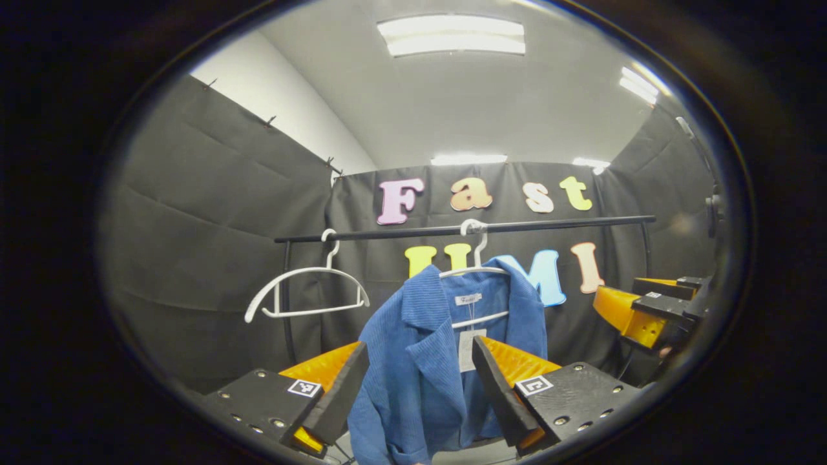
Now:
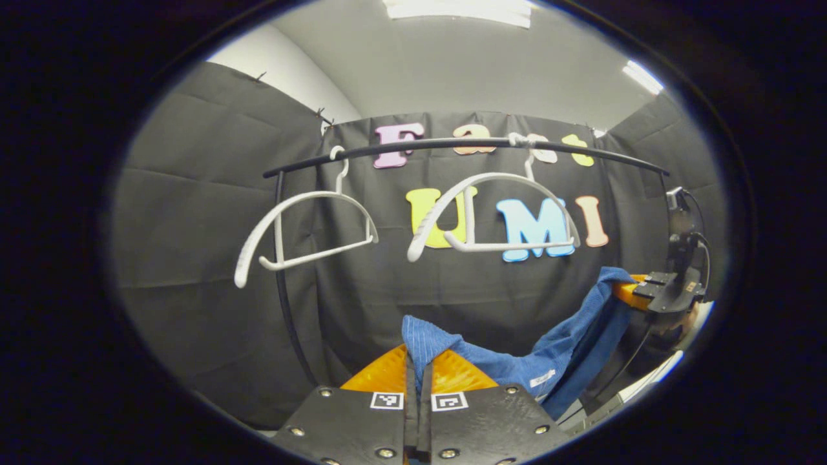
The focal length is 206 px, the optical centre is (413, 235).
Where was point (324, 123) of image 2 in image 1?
[334, 172]
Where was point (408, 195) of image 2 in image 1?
[407, 252]
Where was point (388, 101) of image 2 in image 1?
[398, 148]
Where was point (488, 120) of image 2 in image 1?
[486, 171]
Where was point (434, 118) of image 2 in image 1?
[434, 172]
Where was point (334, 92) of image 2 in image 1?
[344, 134]
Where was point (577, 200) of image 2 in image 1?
[573, 248]
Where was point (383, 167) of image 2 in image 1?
[385, 224]
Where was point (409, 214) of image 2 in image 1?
[407, 270]
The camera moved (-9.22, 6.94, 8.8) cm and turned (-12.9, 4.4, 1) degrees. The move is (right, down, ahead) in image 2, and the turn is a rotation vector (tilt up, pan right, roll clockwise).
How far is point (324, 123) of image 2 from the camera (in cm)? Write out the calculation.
In image 1: (334, 172)
Lens distortion: too large to triangulate
Estimated depth ≈ 114.4 cm
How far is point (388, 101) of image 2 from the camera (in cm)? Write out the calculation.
In image 1: (398, 148)
Lens distortion: too large to triangulate
Estimated depth ≈ 204.9 cm
